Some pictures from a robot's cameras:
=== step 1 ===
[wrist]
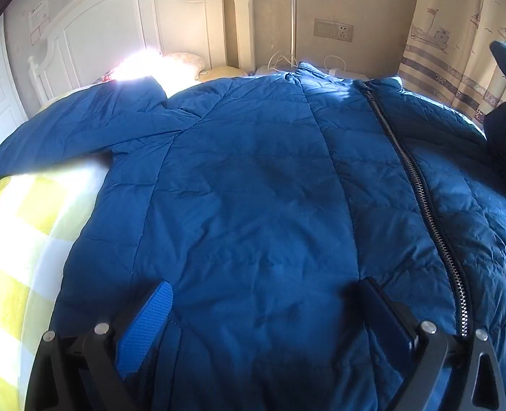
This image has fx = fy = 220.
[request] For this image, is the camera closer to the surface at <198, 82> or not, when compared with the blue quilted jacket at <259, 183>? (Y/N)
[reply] N.
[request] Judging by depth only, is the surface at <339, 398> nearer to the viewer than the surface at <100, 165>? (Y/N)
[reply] Y.
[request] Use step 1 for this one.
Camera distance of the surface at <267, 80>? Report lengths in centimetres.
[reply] Around 28.8 cm.
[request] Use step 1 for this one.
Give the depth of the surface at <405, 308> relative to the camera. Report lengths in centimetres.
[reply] Around 7.0 cm.
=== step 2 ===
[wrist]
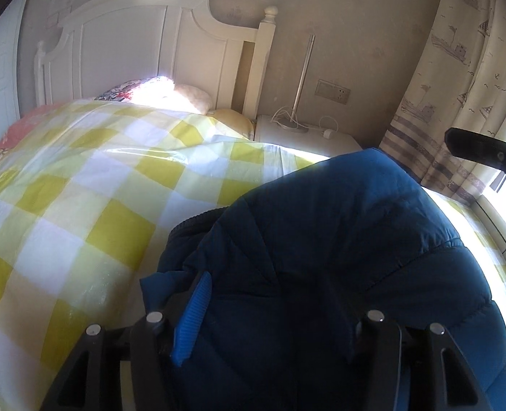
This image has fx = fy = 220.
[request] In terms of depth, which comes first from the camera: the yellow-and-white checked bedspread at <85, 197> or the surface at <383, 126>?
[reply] The yellow-and-white checked bedspread at <85, 197>.
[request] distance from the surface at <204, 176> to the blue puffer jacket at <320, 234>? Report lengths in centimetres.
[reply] Around 20.7 cm.
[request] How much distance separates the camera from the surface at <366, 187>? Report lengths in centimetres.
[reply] Around 13.8 cm.
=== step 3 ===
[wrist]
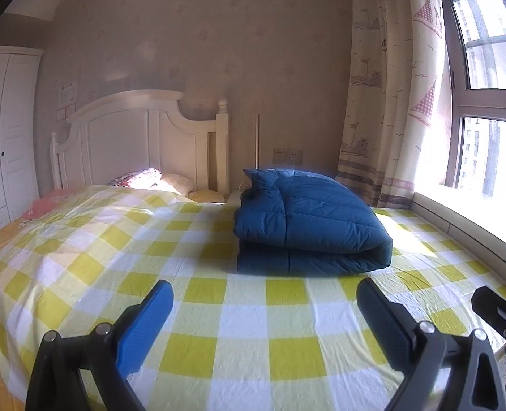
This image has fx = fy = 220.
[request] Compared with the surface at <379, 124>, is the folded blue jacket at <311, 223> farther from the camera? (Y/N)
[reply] N.
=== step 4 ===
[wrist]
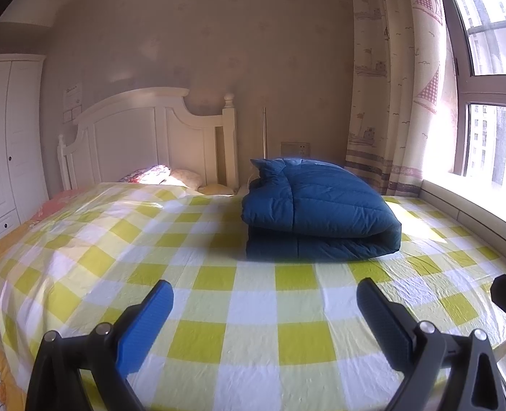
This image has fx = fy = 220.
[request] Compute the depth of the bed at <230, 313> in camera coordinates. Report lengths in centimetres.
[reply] Around 23.5 cm.
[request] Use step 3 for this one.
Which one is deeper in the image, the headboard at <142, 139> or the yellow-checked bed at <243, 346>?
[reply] The headboard.
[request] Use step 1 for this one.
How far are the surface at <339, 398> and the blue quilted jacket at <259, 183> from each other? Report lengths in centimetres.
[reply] Around 14.0 cm.
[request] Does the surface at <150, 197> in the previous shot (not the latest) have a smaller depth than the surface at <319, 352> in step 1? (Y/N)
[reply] N.
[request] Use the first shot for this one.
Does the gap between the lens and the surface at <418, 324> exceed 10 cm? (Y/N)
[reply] N.
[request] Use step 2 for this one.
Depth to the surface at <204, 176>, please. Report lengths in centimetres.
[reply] Around 29.7 cm.
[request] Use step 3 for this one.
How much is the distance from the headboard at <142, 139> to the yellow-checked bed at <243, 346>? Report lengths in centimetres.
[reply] Around 137.7 cm.
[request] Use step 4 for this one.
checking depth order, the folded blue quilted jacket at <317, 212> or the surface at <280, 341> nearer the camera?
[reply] The surface at <280, 341>.
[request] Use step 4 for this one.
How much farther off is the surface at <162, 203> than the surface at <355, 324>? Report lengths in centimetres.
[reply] Around 36.4 cm.
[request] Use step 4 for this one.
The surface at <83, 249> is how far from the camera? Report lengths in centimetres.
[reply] Around 31.4 cm.
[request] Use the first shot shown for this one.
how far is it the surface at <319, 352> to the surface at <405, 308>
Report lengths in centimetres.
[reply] Around 4.4 cm.
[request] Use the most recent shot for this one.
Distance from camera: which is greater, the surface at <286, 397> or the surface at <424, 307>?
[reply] The surface at <424, 307>.
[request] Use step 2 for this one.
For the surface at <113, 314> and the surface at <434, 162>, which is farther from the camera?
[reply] The surface at <434, 162>.
